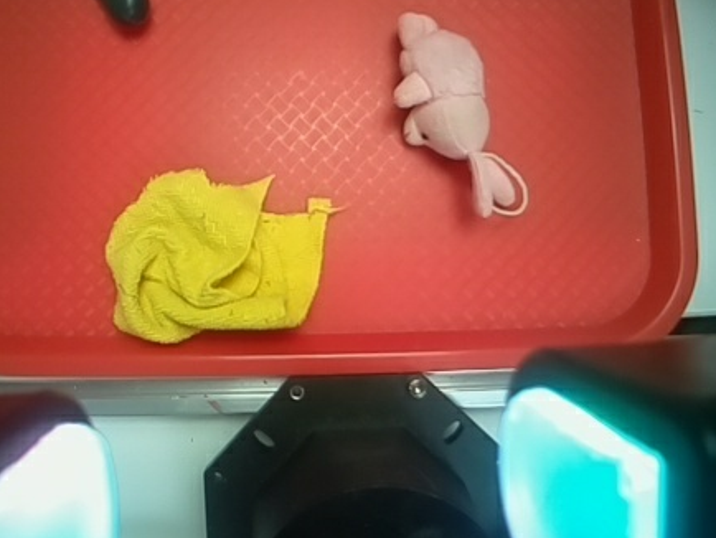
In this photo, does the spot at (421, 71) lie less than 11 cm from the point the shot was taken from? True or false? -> False.
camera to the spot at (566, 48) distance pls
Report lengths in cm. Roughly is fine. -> 30 cm.
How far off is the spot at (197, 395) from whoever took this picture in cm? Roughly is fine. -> 28 cm.
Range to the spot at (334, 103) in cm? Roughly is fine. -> 28 cm.
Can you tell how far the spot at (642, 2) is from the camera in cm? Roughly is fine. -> 30 cm.
